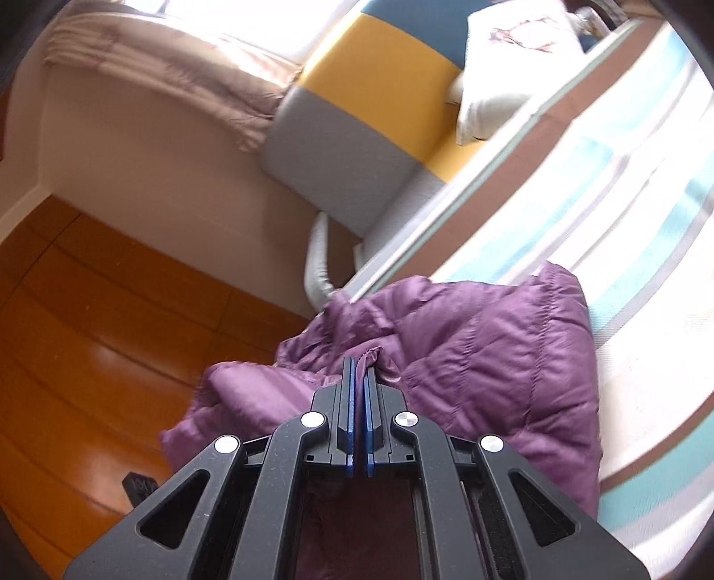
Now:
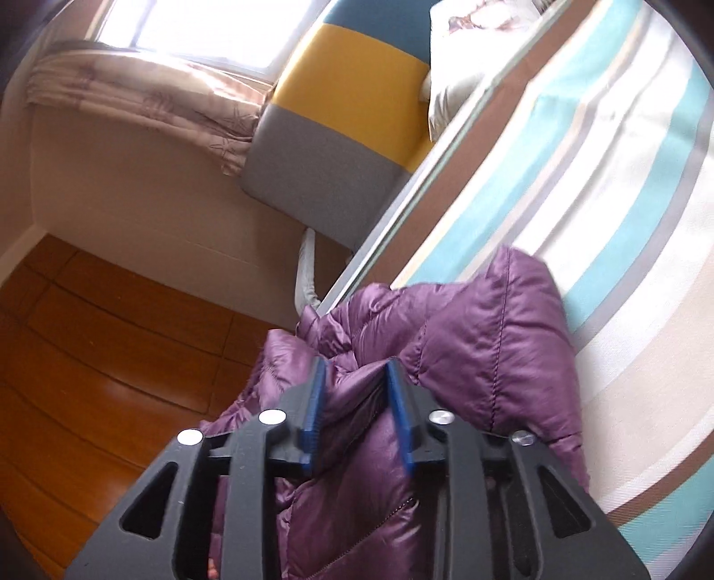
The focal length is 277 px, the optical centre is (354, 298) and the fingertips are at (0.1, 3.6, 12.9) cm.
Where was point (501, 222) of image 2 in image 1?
[540, 239]
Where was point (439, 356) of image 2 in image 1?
[494, 337]
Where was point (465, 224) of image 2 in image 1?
[507, 235]
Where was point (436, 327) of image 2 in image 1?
[492, 316]
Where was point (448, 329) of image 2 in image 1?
[504, 317]
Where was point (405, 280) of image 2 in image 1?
[447, 276]
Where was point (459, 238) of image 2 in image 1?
[501, 246]
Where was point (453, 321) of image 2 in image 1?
[509, 312]
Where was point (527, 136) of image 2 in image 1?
[568, 169]
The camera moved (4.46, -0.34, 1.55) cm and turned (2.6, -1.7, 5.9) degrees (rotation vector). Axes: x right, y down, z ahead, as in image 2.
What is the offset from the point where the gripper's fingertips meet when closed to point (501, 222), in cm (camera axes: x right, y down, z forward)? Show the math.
Match in image 1: (540, 239)
Lens distortion: too large to triangulate
Depth by eye ≈ 14.4 cm
Right of the camera ≈ 8.8 cm
Down from the camera ≈ -4.5 cm
From the fingertips = (right, down, depth) - fingertips = (8.8, -4.5, 14.4) - (0.1, 3.6, 12.9) = (8.7, -8.1, 1.5) cm
Between the fingers? no
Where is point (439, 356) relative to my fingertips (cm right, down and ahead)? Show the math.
Match in image 1: (494, 337)
Lens distortion: too large to triangulate
Depth by eye ≈ 11.1 cm
Right of the camera ≈ 3.6 cm
Down from the camera ≈ 2.4 cm
From the fingertips = (right, down, depth) - fingertips = (3.6, 2.4, 11.1) - (0.1, 3.6, 12.9) = (3.5, -1.2, -1.8) cm
Between the fingers? maybe
